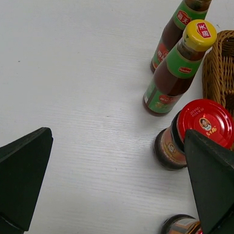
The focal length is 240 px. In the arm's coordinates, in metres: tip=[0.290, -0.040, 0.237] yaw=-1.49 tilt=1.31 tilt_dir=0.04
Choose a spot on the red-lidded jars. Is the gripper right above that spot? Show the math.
Red-lidded jars: pixel (208, 118)
Where the gripper would land: (98, 179)
Error right in the picture ≈ 0.111 m
Error up in the picture ≈ 0.051 m
Picture right, in the arm's axes = (cos(yaw), sin(yaw)) = (cos(-1.49), sin(-1.49)) = (0.081, -0.997)
Picture up, in the arm's axes = (-sin(yaw), cos(yaw)) = (0.997, 0.081)
Move = error right × picture right + error up × picture up = 0.111 × (0.081, -0.997) + 0.051 × (0.997, 0.081) = (0.060, -0.107) m
Target = tip + move = (0.290, -0.040) + (0.060, -0.107) = (0.350, -0.147) m
Distance to move = √(0.060² + (-0.107)²) = 0.123 m
Lined up (within 0.02 m)? 0.123 ≥ 0.02, so no
